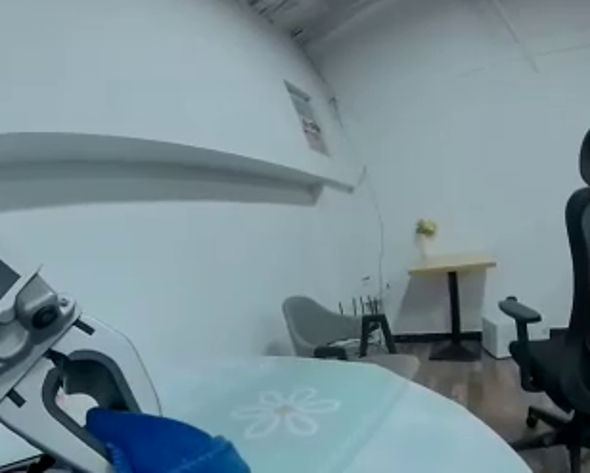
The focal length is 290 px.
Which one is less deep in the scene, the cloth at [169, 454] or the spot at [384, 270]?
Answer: Checking the cloth at [169, 454] against the spot at [384, 270], the one with less depth is the cloth at [169, 454].
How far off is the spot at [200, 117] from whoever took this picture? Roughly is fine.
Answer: From the viewpoint of this photo, the spot at [200, 117] is 1.2 m away.
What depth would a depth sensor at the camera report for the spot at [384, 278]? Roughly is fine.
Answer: Relative to the camera, the spot at [384, 278] sits at a depth of 2.7 m.
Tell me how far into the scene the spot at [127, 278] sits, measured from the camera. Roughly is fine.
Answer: The estimated depth of the spot at [127, 278] from the camera is 0.8 m.
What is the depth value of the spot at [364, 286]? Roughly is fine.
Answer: The spot at [364, 286] has a depth from the camera of 2.6 m.
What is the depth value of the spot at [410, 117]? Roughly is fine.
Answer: The range from the camera to the spot at [410, 117] is 2.6 m.
